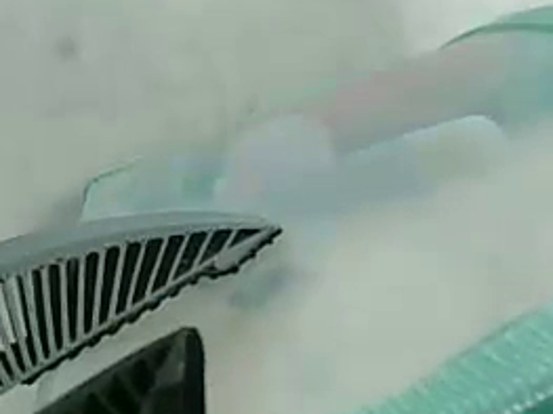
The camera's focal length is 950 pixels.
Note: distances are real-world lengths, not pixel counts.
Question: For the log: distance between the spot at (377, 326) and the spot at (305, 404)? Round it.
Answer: about 3 cm

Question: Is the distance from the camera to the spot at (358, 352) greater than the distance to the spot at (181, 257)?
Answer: yep

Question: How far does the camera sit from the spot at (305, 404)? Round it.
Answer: about 31 cm

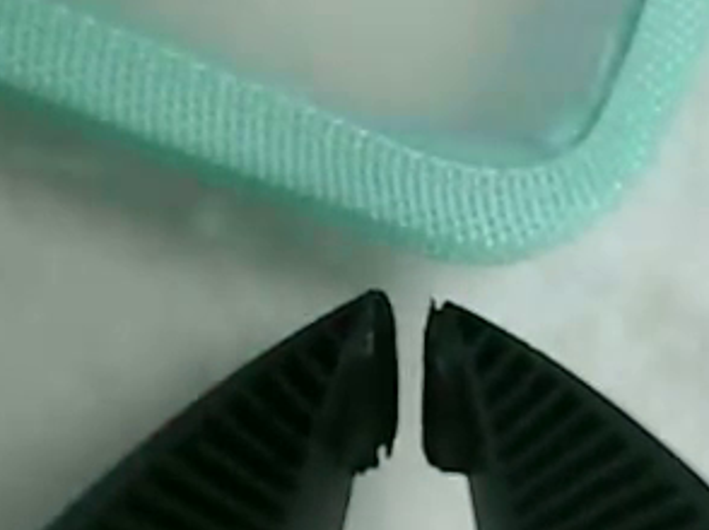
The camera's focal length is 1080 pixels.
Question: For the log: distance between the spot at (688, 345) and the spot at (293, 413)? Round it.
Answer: about 7 cm

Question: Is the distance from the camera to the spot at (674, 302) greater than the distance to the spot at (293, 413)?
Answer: yep

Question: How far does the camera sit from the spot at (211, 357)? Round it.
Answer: about 16 cm

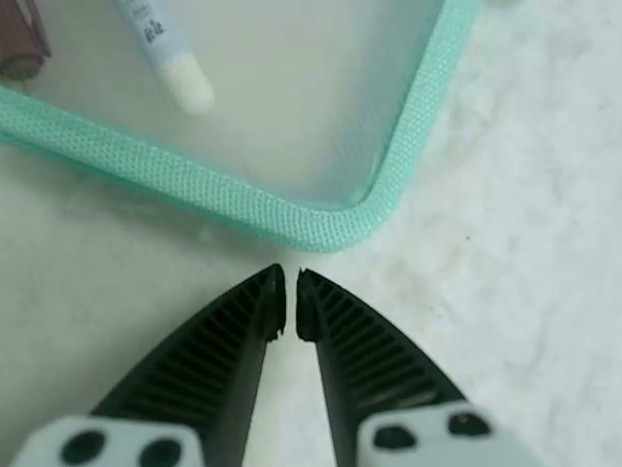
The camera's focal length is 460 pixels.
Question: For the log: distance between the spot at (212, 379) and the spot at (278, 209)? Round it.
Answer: about 7 cm

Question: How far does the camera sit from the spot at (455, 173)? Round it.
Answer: about 17 cm

